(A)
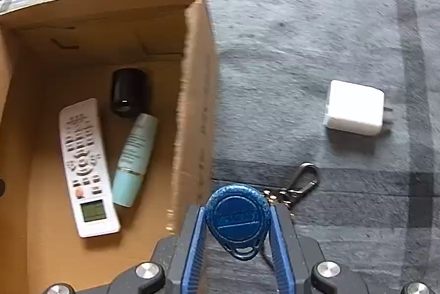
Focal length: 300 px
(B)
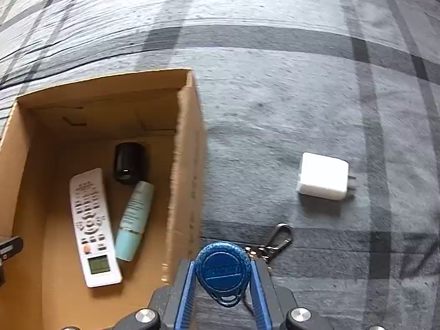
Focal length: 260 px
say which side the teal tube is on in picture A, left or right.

Left

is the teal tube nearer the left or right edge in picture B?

Left

